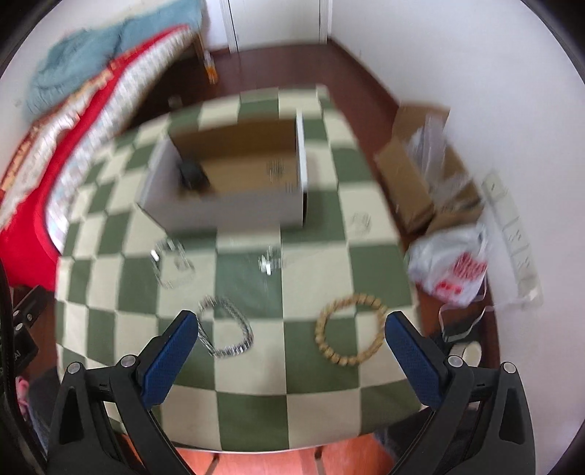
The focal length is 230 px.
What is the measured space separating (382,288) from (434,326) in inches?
21.87

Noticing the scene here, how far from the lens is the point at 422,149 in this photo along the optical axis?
66.9 centimetres

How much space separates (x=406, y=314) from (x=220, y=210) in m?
0.228

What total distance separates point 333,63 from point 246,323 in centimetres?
179.2

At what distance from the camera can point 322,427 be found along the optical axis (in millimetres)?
176

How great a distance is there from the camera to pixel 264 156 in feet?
0.980

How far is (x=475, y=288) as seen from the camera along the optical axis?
0.509 meters

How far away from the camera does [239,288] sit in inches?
9.26

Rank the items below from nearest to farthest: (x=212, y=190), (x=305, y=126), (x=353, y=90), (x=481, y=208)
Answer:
1. (x=212, y=190)
2. (x=305, y=126)
3. (x=481, y=208)
4. (x=353, y=90)

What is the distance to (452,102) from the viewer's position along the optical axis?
1.756 ft

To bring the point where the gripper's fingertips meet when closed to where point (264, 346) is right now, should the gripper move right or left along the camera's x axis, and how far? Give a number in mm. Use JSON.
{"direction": "left", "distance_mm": 28}

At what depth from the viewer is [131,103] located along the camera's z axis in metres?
0.510

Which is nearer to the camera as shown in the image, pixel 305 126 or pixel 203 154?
pixel 203 154

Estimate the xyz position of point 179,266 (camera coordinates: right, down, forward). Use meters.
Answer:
(-0.133, 0.022, 0.247)

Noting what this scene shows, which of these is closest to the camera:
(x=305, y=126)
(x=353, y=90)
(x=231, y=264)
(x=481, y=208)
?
(x=231, y=264)

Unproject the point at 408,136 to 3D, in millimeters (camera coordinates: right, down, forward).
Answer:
(440, -415, 681)

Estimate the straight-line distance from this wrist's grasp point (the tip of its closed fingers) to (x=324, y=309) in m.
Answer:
0.103

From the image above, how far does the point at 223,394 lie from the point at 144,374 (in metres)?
0.176

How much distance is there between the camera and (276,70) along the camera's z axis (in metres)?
1.189

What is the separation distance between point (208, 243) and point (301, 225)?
0.367 ft

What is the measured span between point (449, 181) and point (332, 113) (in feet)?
1.767

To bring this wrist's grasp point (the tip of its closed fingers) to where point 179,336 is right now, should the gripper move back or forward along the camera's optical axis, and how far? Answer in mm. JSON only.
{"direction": "back", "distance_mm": 45}

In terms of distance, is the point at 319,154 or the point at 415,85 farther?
the point at 415,85

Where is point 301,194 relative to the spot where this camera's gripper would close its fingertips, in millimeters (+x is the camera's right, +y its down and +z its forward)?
(9, -86, 72)

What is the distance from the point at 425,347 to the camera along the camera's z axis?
0.233 ft

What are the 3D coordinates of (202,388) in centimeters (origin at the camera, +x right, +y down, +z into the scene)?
(-9.4, 15.1, 19.5)

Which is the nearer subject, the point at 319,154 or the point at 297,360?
the point at 297,360
